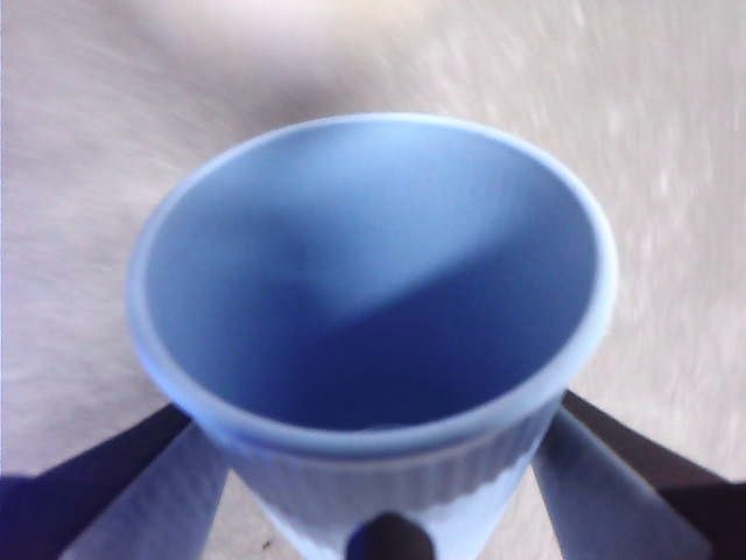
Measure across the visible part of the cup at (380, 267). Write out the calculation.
Real size ~ 8.1 cm
Edge pixels: (255, 491), (463, 121)
Size in pixels = sqrt((463 - 255)**2 + (491 - 121)**2) = 424 px
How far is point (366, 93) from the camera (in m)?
0.224
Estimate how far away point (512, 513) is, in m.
0.332
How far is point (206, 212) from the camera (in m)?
0.102
